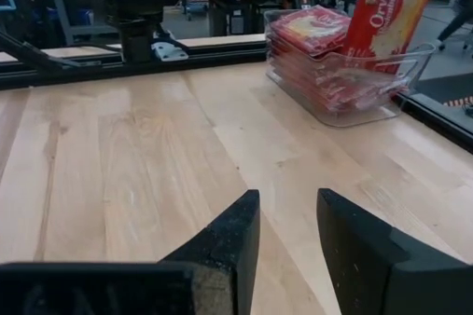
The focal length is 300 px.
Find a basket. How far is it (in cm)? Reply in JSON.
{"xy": [344, 87], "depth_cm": 41.2}
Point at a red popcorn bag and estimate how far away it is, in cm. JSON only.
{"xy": [313, 27], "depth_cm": 41.3}
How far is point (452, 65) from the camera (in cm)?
326.7
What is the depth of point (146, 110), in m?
0.436
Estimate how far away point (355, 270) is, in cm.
7.4
